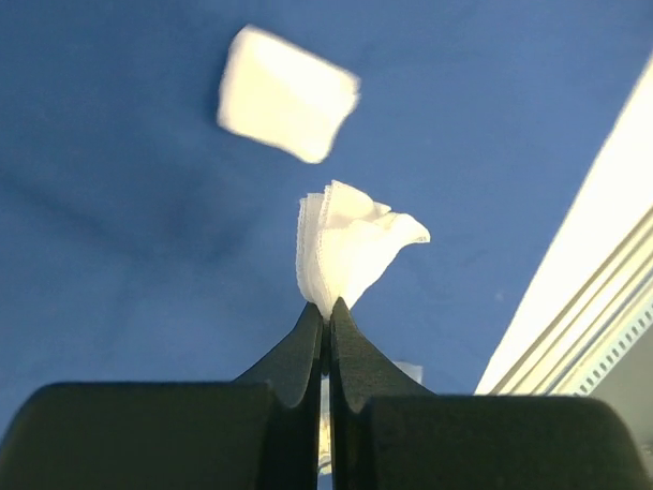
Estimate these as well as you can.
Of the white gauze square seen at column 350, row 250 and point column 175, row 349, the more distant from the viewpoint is point column 175, row 349.
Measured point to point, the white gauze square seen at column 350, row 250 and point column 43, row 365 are 21 centimetres apart.
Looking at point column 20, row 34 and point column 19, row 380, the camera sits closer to point column 20, row 34.
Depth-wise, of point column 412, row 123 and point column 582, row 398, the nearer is point column 582, row 398.
